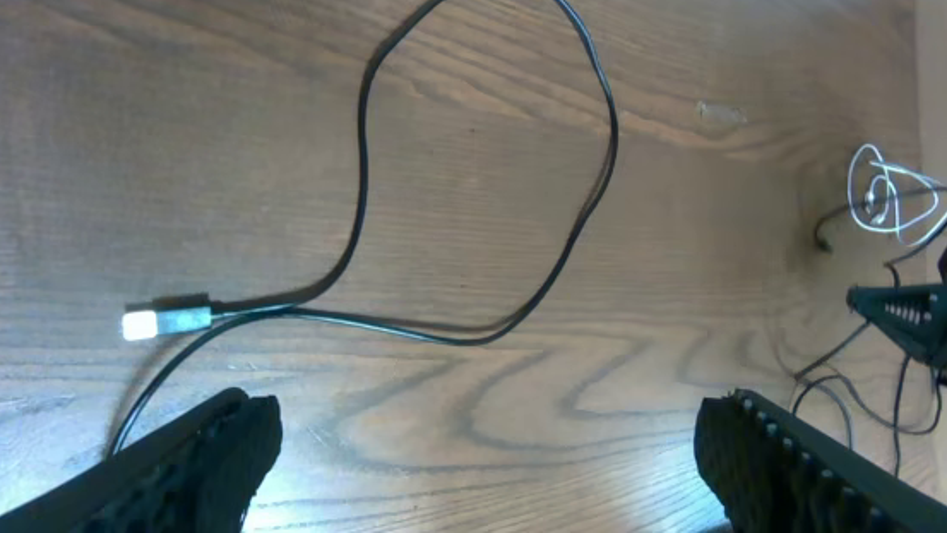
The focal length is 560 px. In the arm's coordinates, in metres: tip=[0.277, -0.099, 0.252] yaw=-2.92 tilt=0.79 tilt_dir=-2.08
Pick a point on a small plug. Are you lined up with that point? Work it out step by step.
Small plug: pixel (177, 316)
Spot straight below the gripper: (228, 321)
Gap right in the image ≈ -0.026 m
Gap up in the image ≈ 0.005 m
Image right, in the arm's axes = (cos(yaw), sin(yaw)) = (cos(-2.92), sin(-2.92)) = (-0.976, -0.220)
Image up, in the arm's axes = (-sin(yaw), cos(yaw)) = (0.220, -0.976)
Move = gap right × image right + gap up × image up = -0.026 × (-0.976, -0.220) + 0.005 × (0.220, -0.976) = (0.026, 0.001) m
New position = tip + move = (0.277, -0.099) + (0.026, 0.001) = (0.303, -0.098) m
Length of the move = √(0.026² + 0.001²) = 0.026 m
Lined up (within 0.02 m)? 0.026 ≥ 0.02, so no
